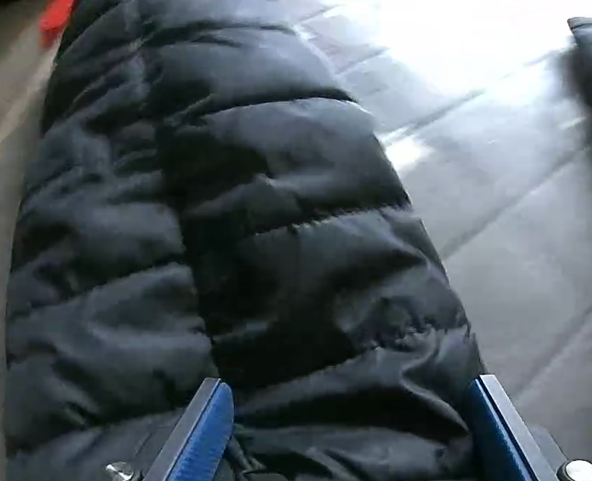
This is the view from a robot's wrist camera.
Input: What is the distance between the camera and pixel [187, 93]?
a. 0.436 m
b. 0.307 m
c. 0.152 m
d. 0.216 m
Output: c
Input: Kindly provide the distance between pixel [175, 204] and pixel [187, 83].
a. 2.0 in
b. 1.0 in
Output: a
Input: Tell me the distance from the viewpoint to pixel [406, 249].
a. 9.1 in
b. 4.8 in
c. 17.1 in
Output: b
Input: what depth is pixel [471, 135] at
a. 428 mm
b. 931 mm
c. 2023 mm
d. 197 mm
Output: d
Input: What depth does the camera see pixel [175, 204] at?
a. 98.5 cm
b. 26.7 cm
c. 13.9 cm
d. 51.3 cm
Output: c
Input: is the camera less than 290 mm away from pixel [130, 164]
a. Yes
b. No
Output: a
